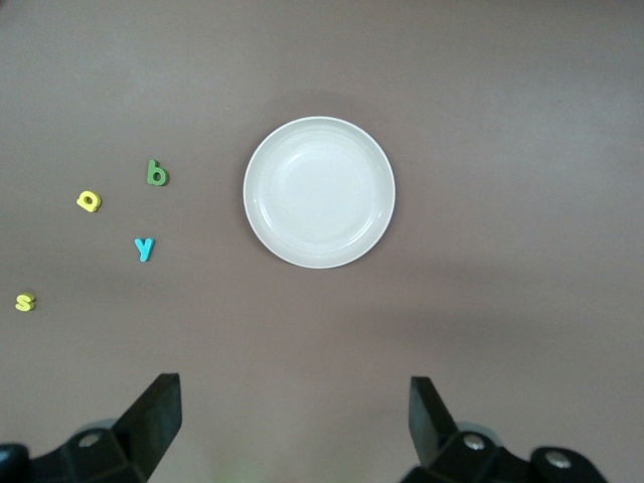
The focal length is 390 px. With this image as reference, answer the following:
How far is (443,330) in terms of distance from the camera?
0.577 meters

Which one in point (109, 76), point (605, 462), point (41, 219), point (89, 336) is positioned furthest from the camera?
point (605, 462)

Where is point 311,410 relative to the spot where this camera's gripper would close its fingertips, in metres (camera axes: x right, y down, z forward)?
(-0.010, 0.199, 0.437)

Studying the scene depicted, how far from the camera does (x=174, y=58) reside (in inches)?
19.48

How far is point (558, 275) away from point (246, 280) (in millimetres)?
453

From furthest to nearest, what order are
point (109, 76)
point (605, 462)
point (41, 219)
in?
point (605, 462) > point (41, 219) > point (109, 76)

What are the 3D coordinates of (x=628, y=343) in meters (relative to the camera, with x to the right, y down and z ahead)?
(0.461, 0.153, 0.586)

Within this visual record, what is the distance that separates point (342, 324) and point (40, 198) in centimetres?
45.5

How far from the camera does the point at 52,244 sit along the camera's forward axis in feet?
1.777

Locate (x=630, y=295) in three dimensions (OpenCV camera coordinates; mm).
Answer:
(452, 77, 570)

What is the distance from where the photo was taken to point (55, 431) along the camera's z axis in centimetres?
60.2

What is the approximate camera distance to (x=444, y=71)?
504 millimetres

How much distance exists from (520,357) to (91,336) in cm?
64.5

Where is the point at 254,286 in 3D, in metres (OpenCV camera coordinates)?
(-0.101, 0.062, 0.559)

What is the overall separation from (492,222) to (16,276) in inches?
26.78

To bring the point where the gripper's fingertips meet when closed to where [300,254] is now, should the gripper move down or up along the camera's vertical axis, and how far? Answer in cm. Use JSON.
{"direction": "up", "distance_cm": 4.5}

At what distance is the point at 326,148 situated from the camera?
516mm

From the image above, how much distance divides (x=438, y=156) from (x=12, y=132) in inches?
22.34

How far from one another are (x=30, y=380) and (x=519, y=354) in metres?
0.742

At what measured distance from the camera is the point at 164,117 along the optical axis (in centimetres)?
50.9

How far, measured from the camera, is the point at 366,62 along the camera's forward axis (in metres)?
0.500

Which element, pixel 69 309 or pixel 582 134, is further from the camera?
pixel 69 309

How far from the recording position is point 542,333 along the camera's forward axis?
580 mm

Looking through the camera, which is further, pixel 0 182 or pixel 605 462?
pixel 605 462

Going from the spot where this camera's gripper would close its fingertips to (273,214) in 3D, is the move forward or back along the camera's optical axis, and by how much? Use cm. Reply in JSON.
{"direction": "forward", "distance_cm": 36.7}

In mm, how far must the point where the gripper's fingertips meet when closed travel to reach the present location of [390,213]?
379
